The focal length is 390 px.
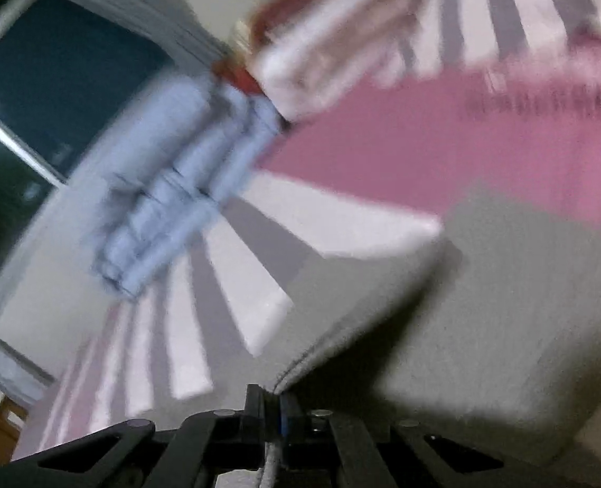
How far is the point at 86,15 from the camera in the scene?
141.8 cm

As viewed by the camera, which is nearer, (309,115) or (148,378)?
(148,378)

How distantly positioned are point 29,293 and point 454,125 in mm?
1837

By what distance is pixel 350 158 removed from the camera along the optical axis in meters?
0.451

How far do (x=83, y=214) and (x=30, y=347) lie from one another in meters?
0.704

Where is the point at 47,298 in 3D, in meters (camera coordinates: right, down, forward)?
(-1.161, 0.218, 1.528)

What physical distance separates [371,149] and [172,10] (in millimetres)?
1469

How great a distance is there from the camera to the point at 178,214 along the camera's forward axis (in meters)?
0.797

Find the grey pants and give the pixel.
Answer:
[481, 316]

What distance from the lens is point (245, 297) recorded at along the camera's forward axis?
386mm

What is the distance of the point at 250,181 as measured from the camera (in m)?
0.738

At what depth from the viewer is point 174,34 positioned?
1428 millimetres

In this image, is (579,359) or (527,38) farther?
(527,38)

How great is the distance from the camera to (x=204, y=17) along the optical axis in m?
1.538

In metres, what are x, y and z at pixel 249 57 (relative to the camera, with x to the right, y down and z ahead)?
(-0.097, -0.387, 0.740)

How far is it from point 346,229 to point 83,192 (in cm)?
156.8

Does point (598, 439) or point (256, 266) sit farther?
point (256, 266)

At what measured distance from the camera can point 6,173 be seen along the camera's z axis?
142.6 cm
